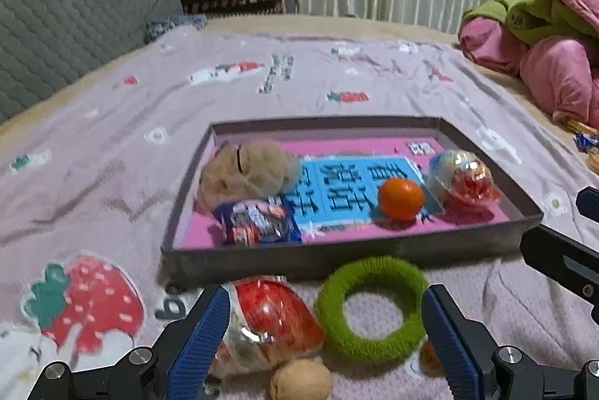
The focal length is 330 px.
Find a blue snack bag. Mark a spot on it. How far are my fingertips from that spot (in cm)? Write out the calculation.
Where the fingertips would meet: at (328, 288), depth ≈ 13.1 cm
Blue snack bag: at (257, 223), depth ≈ 22.2 cm
Ahead = object depth - fingertip depth = 22.2 - 13.1 = 9.1 cm
Right of the fingertips ≈ -4.9 cm
Down from the fingertips ≈ -2.1 cm
Distance = √(ahead² + right² + down²) = √(9.1² + (-4.9)² + (-2.1)²) = 10.5 cm
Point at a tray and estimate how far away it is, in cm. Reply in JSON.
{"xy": [328, 258], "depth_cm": 21.5}
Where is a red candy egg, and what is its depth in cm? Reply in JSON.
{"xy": [275, 327], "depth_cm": 15.4}
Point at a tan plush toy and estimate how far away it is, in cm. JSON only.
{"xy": [244, 174], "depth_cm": 27.8}
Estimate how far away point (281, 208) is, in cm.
24.8
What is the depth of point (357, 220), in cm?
27.3
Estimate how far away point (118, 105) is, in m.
0.468
